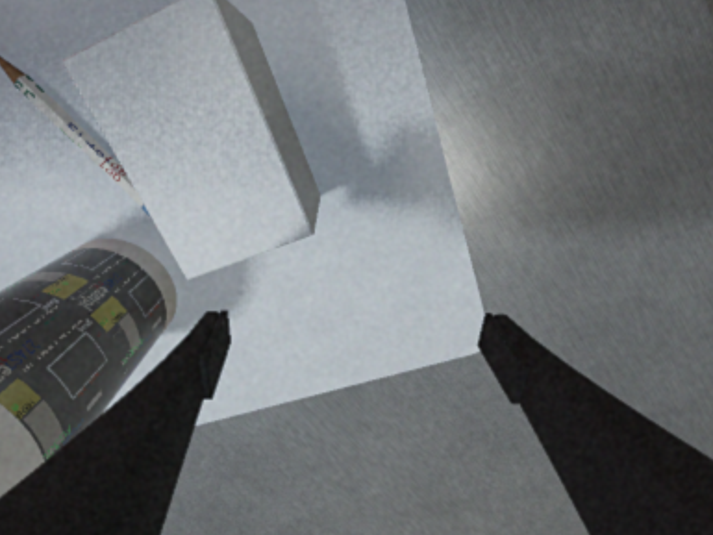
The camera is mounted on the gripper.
The estimated distance from the spot at pixel (158, 121) to the pencil @ (69, 126) is 9 cm.
The z-distance from the camera to the spot at pixel (350, 202) is 19 cm.
The estimated depth of the box @ (200, 132) from the camera is 12 cm.
The depth gap between the spot at pixel (10, 324) and the farther pencil @ (69, 126) is 4 cm.
The camera depth at the spot at pixel (312, 397) is 25 cm.
The segment joining the box @ (200, 132) and the spot at pixel (350, 202) has a length of 9 cm.
Between the spot at pixel (597, 258) and the spot at pixel (23, 469), the one lying at greater depth is the spot at pixel (597, 258).
